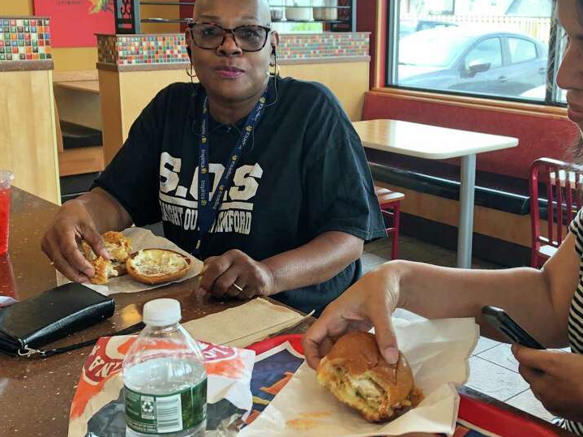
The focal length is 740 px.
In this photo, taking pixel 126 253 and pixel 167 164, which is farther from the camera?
pixel 167 164

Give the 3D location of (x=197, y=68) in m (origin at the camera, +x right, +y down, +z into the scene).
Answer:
(-0.25, -0.40, 1.98)

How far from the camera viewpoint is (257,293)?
1.52 metres

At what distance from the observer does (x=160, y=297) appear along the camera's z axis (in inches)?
61.8

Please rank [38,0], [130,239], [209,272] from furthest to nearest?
[38,0] > [130,239] > [209,272]

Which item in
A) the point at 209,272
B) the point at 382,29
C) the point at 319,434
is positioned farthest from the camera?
the point at 382,29

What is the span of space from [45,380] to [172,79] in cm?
414

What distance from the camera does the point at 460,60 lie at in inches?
213

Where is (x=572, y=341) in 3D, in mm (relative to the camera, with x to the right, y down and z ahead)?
(484, 213, 1233)

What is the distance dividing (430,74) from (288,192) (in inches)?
161

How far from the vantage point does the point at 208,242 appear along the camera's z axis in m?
1.94

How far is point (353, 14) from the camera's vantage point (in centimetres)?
579

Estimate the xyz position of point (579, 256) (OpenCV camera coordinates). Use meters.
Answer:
(0.51, 0.07, 1.26)

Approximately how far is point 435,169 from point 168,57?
202cm

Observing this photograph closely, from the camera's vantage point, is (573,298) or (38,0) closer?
(573,298)

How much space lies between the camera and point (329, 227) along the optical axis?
1.85 metres

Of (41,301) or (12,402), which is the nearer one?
(12,402)

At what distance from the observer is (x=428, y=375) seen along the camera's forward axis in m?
1.11

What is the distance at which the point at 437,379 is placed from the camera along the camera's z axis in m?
1.09

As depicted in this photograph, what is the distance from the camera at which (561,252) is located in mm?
1320

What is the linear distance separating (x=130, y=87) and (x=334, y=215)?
135 inches

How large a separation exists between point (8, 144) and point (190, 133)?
1.95 m

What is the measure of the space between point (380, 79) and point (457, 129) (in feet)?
3.69
